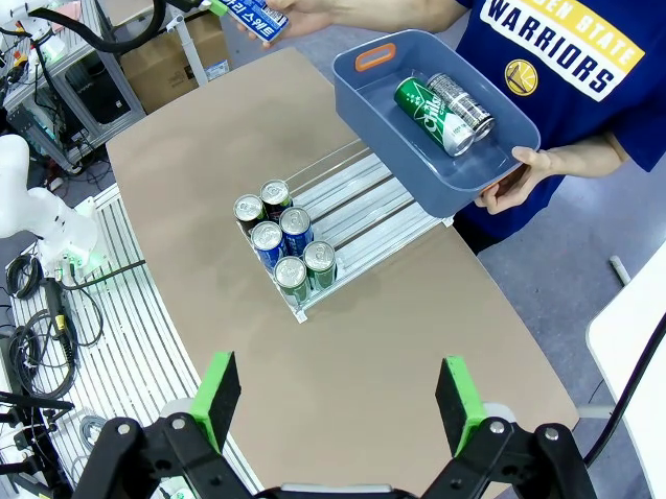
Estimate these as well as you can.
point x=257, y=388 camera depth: 655 mm
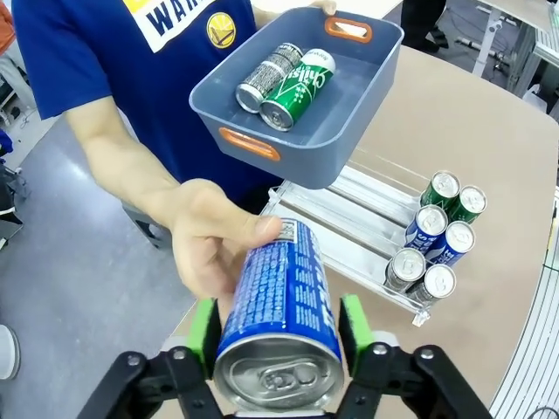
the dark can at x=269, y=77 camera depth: 400 mm
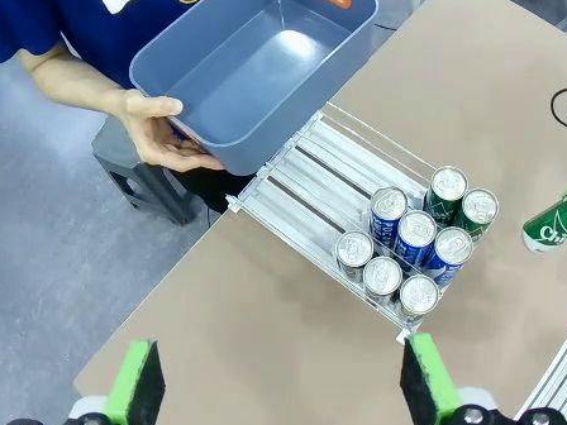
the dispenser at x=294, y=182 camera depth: 794 mm
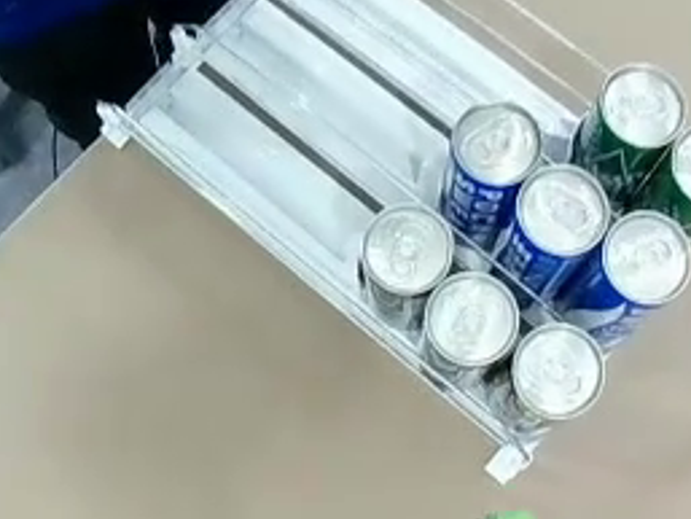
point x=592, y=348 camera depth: 524 mm
